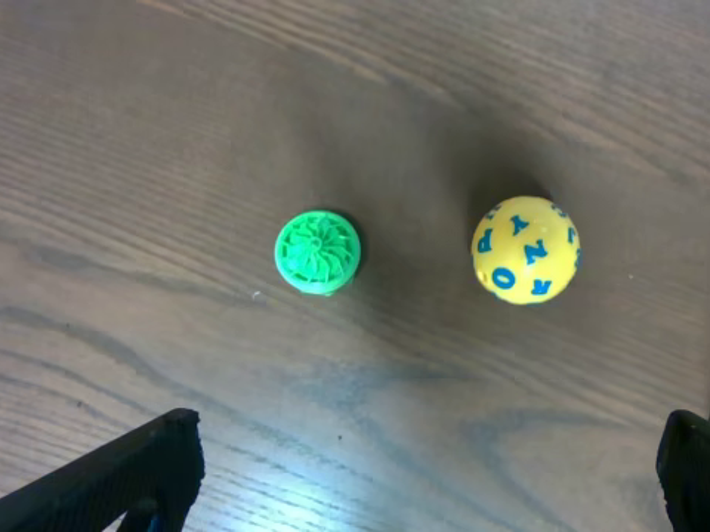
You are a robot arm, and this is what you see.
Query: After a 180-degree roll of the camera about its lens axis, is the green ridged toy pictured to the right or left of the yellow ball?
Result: right
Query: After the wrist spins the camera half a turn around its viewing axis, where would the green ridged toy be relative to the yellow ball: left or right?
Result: right
